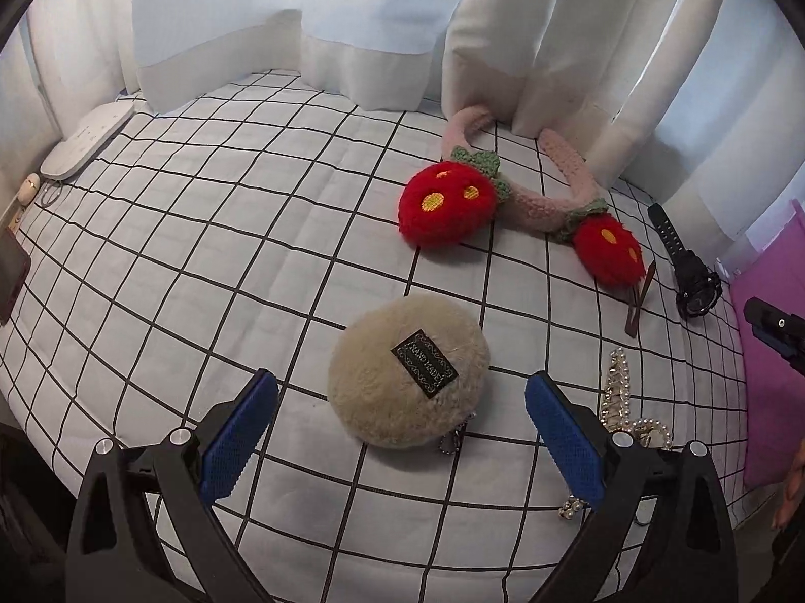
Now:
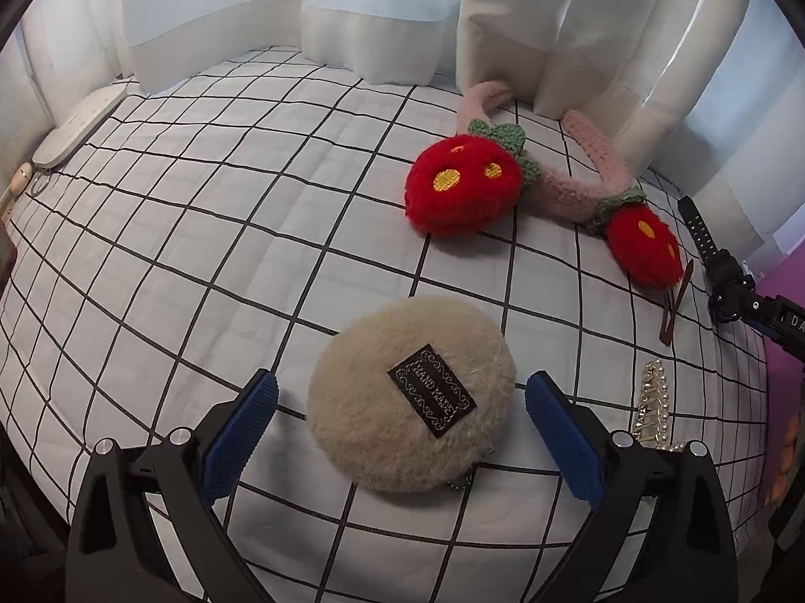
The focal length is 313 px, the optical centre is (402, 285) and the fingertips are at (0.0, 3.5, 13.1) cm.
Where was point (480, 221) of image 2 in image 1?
[461, 235]
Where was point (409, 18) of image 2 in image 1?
[399, 51]
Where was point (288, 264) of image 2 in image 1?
[302, 272]
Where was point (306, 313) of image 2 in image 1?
[319, 312]
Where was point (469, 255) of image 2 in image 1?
[452, 263]
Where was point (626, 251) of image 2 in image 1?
[591, 256]
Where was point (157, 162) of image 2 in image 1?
[174, 180]
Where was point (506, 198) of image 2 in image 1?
[483, 215]
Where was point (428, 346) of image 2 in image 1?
[420, 330]
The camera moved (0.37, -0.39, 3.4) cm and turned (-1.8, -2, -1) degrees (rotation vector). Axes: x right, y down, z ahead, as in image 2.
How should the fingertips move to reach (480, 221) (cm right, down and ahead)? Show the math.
Match in image 1: (461, 235)
Lens distortion: small
With the camera's turn undone = (461, 235) rotated by (1.8, 2, 1) degrees = (474, 226)
Parallax in x = 474 - 480 = -6 px, too small to triangulate
Estimated depth: about 15.0 cm
Right of the camera: about 3.9 cm
Down from the camera: about -3.2 cm
Offset = (right, down, depth) - fingertips = (3.9, -3.2, 15.0) - (0.0, 3.5, 13.1) = (3.9, -6.7, 1.9) cm
Between the fingers? no
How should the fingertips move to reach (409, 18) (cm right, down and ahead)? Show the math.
Match in image 1: (399, 51)
Lens distortion: too large to triangulate
Estimated depth: about 17.6 cm
Right of the camera: about 0.5 cm
Down from the camera: about -20.8 cm
Offset = (right, down, depth) - fingertips = (0.5, -20.8, 17.6) - (0.0, 3.5, 13.1) = (0.5, -24.3, 4.5) cm
Between the fingers? no
